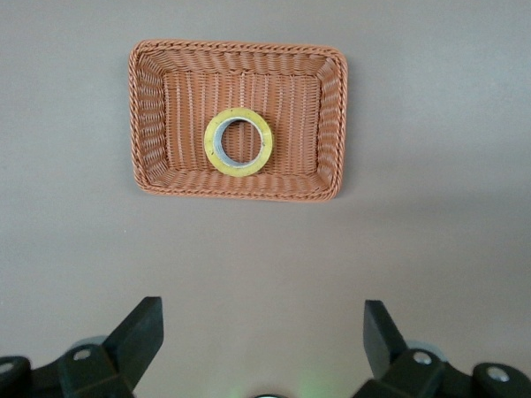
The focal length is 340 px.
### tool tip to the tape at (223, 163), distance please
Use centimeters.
42

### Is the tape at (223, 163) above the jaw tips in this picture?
yes

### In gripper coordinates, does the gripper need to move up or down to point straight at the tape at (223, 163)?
up

